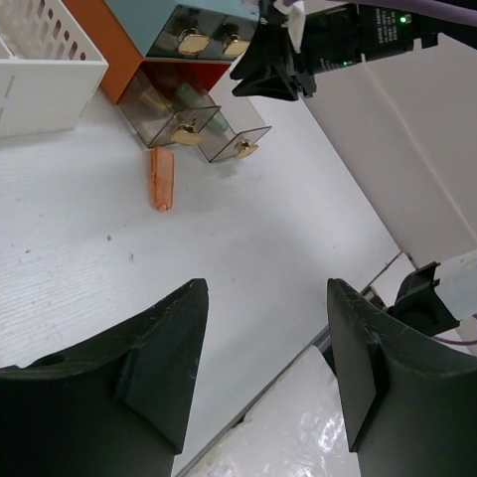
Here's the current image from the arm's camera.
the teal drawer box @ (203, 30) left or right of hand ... left
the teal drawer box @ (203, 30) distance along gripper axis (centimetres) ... 37
